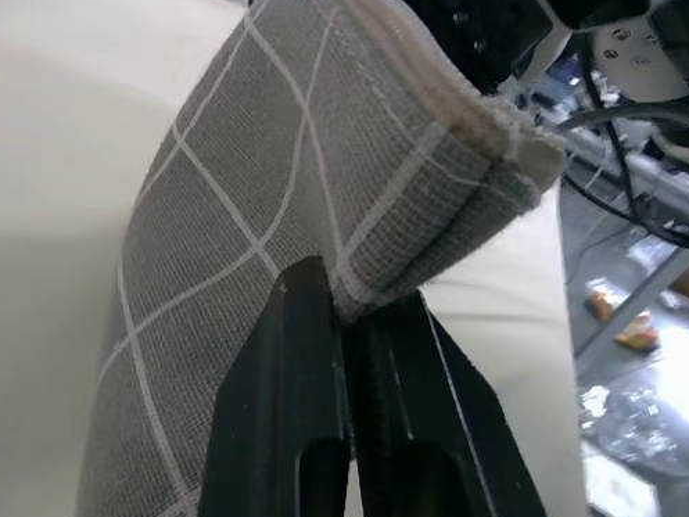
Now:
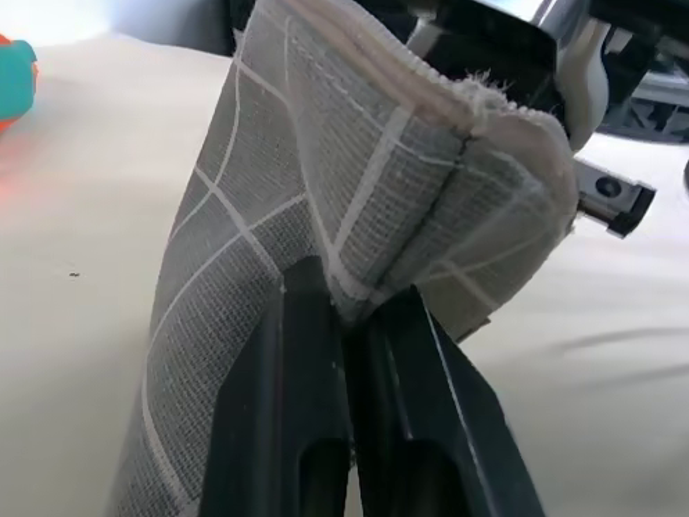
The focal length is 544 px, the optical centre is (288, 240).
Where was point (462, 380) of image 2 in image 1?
on the gripper
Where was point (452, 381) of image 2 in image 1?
on the gripper
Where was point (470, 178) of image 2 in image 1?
on the gripper
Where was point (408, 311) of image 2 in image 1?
on the gripper
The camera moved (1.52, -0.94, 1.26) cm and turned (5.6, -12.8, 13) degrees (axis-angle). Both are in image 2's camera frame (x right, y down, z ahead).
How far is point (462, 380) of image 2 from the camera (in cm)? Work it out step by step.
Match in image 1: it moves with the camera, so can't triangulate
Estimated depth: about 6.3 cm
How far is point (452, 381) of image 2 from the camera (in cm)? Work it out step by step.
Match in image 1: it moves with the camera, so can't triangulate
Estimated depth: about 6.3 cm
